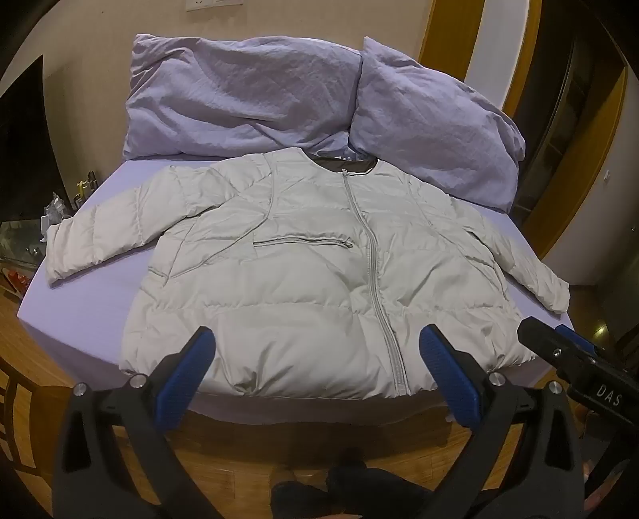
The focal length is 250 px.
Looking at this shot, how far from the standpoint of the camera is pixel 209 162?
0.522m

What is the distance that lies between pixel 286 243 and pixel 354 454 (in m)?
0.916

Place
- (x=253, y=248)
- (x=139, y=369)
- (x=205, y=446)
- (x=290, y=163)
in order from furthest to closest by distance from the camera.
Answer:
1. (x=205, y=446)
2. (x=290, y=163)
3. (x=253, y=248)
4. (x=139, y=369)

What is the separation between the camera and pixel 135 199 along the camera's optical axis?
14.67 inches

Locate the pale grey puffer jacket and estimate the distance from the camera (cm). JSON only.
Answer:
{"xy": [320, 279], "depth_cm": 26.9}

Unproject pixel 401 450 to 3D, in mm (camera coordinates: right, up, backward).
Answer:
(346, -799, -751)

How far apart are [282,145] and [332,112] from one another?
6.06 inches

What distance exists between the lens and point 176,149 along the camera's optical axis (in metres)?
0.511

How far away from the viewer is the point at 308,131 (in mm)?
549

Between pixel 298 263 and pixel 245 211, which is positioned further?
pixel 245 211

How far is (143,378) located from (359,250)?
0.291m

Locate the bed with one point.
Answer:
(104,304)

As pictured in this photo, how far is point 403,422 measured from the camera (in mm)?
843

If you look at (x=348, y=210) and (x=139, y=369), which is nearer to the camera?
(x=139, y=369)

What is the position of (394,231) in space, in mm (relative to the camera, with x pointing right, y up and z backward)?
(120, 45, -376)

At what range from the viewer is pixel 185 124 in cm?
46.9

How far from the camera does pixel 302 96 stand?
0.486 meters

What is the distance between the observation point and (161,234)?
32.8 cm

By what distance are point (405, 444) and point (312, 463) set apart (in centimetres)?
39.9
